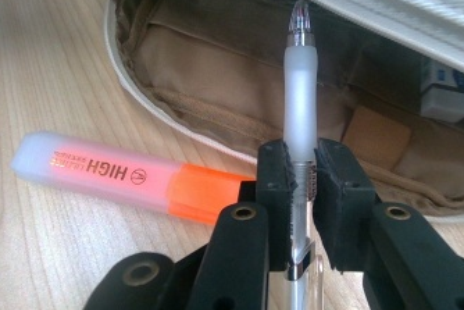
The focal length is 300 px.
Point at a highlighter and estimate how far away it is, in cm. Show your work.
Location: (185, 191)
Opposite edges: (124, 201), (135, 153)
Size in the image = √((135 − 124)² + (201 − 153)²) = 49 px
True size ≈ 2.2 cm
Depth = focal length × true size / size in the image = 300 × 2.2 / 49 = 13.5 cm
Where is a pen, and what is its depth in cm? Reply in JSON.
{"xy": [300, 61], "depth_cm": 9.9}
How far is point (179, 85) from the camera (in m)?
0.155
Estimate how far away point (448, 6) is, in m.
0.076
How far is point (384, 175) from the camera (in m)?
0.135
